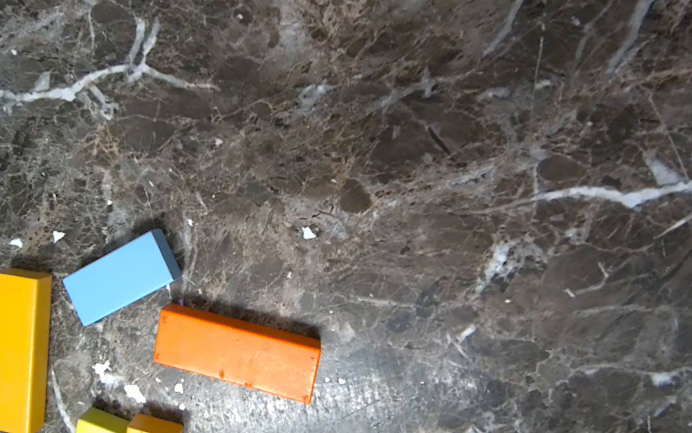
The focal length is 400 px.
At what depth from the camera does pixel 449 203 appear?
0.218 metres

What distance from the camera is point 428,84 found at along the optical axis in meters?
0.214

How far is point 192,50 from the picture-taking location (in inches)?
8.09

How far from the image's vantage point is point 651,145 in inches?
8.76

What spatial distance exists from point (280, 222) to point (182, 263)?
0.060 metres

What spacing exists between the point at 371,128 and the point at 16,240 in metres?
0.214

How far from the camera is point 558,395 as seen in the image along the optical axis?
0.743 feet

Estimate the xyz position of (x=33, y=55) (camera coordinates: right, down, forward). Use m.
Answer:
(-0.177, -0.086, 0.199)

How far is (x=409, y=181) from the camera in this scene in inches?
8.52

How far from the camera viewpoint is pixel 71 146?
0.668ft

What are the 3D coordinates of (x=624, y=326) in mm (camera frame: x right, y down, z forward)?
(131, 51, 226)

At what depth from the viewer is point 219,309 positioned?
21.4cm

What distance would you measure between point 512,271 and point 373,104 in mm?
105
